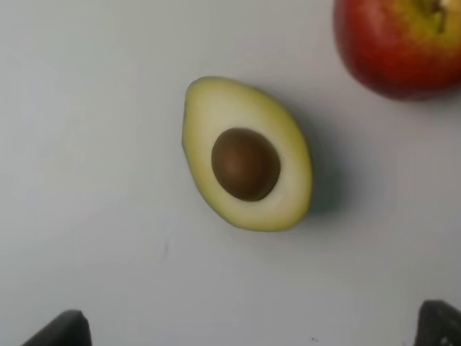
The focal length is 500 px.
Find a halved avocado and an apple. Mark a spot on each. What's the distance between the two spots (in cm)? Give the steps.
Halved avocado: at (244, 144), depth ≈ 25.0 cm
Apple: at (411, 49), depth ≈ 21.8 cm
Gap across the image ≈ 8.0 cm
Depth gap = 25.0 − 21.8 = 3.2 cm
Distance = √(gap across the image² + depth gap²) = √(8.0² + 3.2²) = 8.6 cm
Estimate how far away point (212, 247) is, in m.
0.298
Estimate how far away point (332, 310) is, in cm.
29.5
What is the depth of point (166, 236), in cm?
30.0
